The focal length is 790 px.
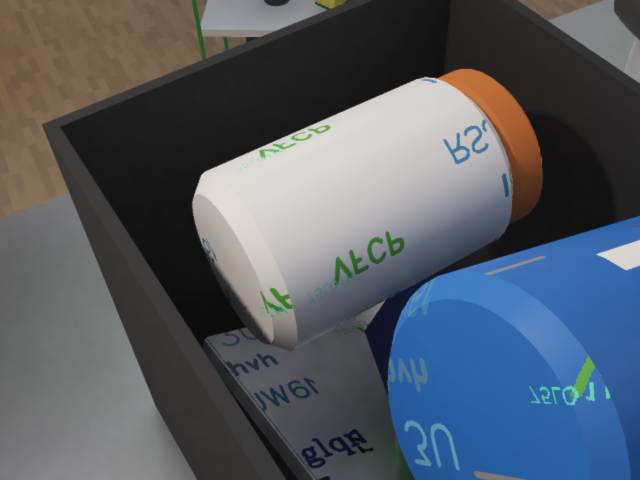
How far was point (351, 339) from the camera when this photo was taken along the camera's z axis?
0.41m

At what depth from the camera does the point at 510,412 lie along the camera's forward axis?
0.19 m

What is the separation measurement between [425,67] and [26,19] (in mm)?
2018

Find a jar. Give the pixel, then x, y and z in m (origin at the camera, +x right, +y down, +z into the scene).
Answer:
(366, 203), at (0.016, -0.012, 0.266)

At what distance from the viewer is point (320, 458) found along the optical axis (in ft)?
1.10

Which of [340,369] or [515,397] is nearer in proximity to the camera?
[515,397]

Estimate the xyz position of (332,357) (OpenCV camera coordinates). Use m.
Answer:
(0.006, 0.059, 0.397)

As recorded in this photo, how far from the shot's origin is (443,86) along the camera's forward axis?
296mm

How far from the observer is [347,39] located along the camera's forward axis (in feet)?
1.15

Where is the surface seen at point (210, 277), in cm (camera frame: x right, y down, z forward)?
(-5.7, 1.9, 40.7)

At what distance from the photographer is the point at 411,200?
27.2 centimetres

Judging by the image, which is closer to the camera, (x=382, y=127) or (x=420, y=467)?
(x=420, y=467)

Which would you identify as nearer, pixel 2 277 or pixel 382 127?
pixel 382 127

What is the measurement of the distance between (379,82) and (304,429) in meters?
0.17

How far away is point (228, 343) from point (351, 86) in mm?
140

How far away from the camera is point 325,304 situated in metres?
0.27

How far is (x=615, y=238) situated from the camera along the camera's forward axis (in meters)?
0.22

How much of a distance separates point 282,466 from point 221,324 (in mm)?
86
